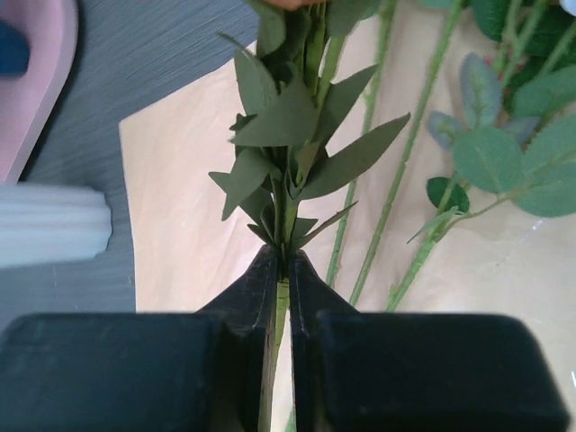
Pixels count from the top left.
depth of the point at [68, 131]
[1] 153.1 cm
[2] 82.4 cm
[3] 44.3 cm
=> 3
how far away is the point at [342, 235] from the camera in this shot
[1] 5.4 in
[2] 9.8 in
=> 2
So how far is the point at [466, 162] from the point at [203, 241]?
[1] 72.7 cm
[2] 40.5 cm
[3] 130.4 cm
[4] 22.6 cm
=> 4
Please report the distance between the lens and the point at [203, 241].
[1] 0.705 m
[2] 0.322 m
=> 2
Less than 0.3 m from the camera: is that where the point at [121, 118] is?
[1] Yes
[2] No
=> 2
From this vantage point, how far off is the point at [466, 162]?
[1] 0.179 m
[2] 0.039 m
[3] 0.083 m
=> 1
